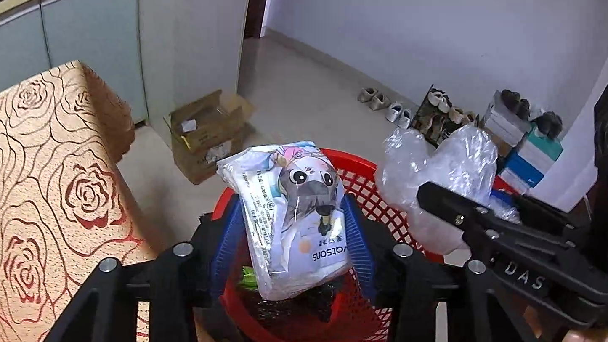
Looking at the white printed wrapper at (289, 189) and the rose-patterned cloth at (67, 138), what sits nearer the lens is the white printed wrapper.
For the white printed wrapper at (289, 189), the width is 2 inches.
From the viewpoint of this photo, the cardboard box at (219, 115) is 38 inches away.
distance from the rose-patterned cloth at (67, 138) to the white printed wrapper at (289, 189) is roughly 10 inches
